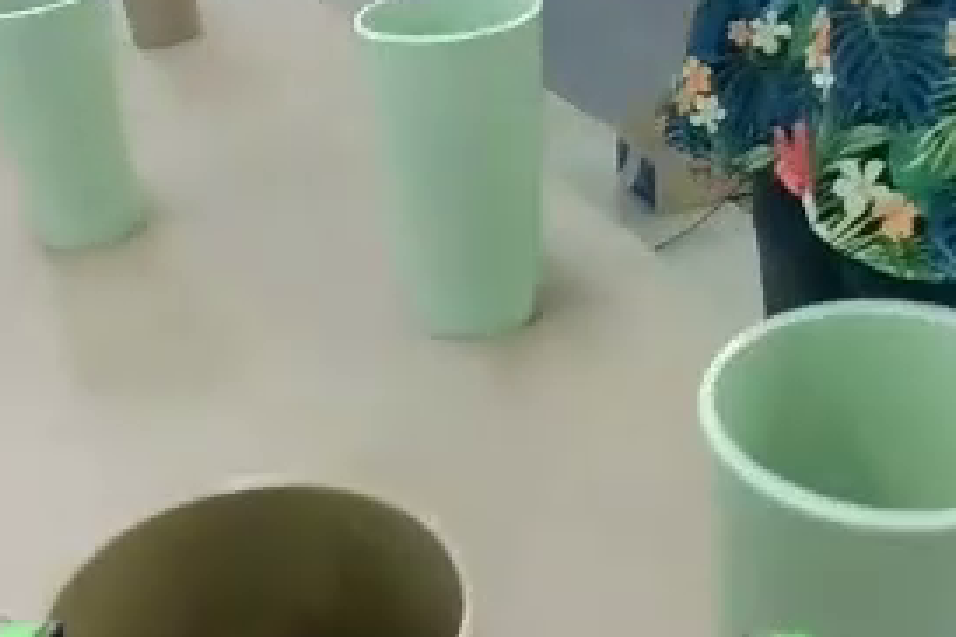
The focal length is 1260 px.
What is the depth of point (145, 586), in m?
0.266
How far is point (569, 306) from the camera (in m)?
0.636
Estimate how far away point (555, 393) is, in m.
0.567
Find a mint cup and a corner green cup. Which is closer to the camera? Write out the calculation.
Mint cup: at (891, 439), depth ≈ 30.4 cm
Corner green cup: at (453, 50), depth ≈ 54.3 cm
Compare the depths: 30.4 < 54.3
Closer to the camera: mint cup
